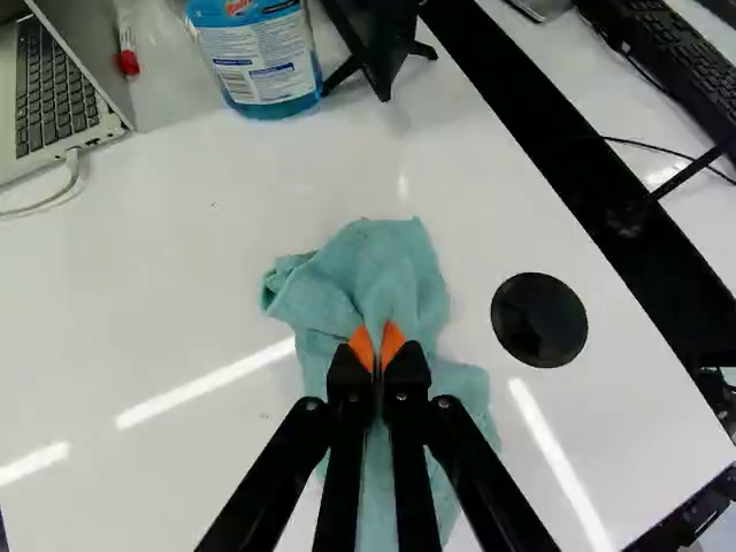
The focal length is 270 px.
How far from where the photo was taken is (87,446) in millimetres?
221

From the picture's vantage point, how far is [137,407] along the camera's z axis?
231 millimetres

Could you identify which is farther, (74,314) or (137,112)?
(137,112)

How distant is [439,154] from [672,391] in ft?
1.041

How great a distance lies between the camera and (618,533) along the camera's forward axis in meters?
0.208

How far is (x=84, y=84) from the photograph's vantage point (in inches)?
12.47

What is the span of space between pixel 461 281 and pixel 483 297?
25 millimetres

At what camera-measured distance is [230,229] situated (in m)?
0.281

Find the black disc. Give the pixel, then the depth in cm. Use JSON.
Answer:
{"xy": [538, 320], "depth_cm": 25.4}

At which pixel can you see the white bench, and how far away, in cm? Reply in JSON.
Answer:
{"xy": [162, 276], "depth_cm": 26.5}

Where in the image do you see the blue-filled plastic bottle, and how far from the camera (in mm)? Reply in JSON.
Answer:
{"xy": [259, 59], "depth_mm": 255}

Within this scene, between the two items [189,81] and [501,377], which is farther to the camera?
[189,81]

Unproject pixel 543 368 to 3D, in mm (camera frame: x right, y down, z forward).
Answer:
(147, 74, 244)

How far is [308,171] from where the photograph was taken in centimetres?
30.0

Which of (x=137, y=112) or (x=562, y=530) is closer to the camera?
(x=562, y=530)

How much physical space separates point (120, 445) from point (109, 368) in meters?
0.066

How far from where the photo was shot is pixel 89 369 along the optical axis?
239mm

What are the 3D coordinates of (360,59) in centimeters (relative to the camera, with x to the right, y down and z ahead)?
(-1.8, -23.0, 27.7)

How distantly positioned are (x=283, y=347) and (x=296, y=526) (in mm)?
137

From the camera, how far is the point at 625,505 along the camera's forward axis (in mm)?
213
